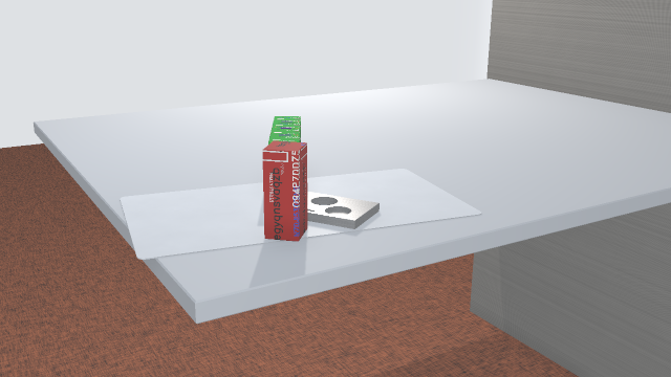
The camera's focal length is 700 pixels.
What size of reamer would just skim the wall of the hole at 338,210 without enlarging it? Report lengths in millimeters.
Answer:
40 mm
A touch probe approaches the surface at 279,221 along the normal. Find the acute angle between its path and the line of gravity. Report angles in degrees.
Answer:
90°
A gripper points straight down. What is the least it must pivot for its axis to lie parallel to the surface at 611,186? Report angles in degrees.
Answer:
90°
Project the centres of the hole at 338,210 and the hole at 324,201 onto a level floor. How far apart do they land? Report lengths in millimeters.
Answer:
49 mm
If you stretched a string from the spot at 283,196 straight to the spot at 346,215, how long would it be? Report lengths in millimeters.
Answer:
119 mm
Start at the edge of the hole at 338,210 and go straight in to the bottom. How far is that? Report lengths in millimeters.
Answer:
7 mm
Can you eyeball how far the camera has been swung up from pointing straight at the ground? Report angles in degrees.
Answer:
73°
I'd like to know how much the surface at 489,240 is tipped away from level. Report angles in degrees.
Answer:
90°
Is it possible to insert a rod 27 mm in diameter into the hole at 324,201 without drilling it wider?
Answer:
yes
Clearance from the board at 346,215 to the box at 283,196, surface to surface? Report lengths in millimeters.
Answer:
30 mm
